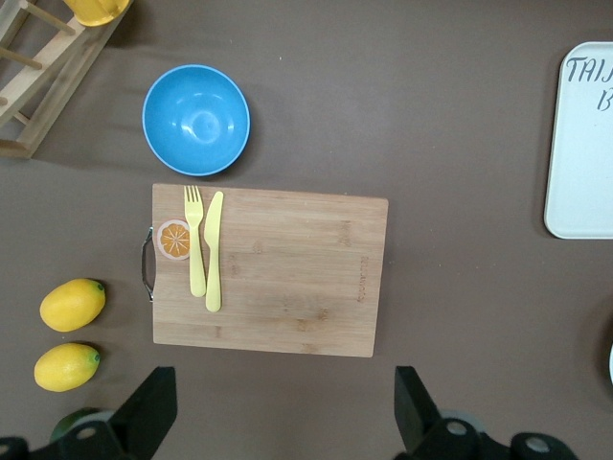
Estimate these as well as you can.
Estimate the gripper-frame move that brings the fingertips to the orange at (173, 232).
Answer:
18.0 centimeters to the left, 3.3 centimeters up and 35.8 centimeters forward
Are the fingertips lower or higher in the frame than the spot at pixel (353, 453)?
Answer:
higher
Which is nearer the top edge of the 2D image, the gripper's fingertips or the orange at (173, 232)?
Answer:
the orange at (173, 232)
